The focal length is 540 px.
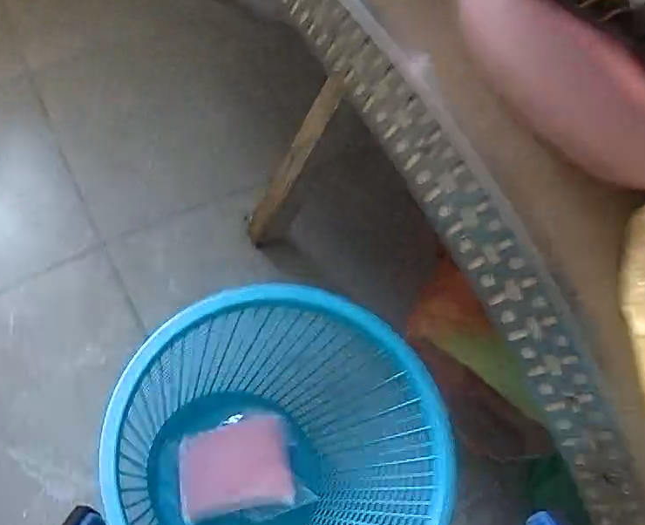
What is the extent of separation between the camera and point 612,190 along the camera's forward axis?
328 mm

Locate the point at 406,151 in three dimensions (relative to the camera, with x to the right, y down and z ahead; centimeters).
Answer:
(5.2, -7.1, 32.9)

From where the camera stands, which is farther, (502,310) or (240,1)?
(240,1)

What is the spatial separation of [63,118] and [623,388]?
66.0 centimetres

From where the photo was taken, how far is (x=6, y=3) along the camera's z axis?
664 mm

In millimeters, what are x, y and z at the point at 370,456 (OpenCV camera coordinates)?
(43, 170, 449)

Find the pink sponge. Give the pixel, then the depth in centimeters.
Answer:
[234,469], 45.4 centimeters

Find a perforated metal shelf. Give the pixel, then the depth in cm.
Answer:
(450, 168), 30.5 cm

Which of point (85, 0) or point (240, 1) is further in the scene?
point (240, 1)

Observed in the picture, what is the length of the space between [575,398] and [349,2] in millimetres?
279

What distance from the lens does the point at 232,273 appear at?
60.4cm

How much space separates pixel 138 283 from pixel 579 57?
47.7 cm

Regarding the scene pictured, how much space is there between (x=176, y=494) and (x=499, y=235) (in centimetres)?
35.5

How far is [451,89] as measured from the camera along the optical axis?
12.19 inches

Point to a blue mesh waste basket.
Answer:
[380,351]

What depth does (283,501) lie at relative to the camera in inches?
17.70

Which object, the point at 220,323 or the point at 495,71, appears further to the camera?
the point at 220,323

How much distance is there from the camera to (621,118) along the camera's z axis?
24.6cm

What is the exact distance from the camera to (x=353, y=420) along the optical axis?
1.515 ft

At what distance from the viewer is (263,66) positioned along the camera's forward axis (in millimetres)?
759
